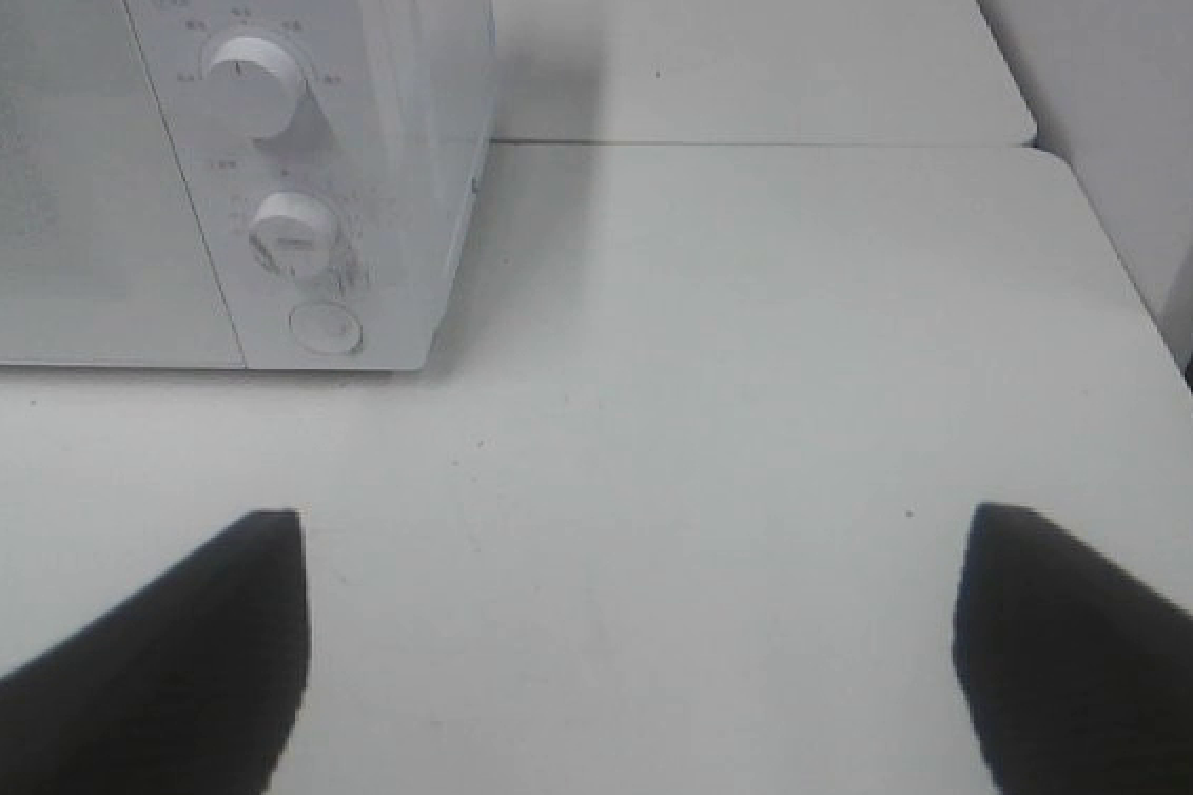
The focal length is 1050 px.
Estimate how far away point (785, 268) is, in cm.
63.0
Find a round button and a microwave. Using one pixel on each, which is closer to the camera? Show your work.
Round button: pixel (325, 327), depth ≈ 52.1 cm
Microwave: pixel (226, 49), depth ≈ 41.7 cm
Compare the depths: 41.7 < 52.1
Answer: microwave
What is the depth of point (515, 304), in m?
0.605
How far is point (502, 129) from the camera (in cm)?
74.5
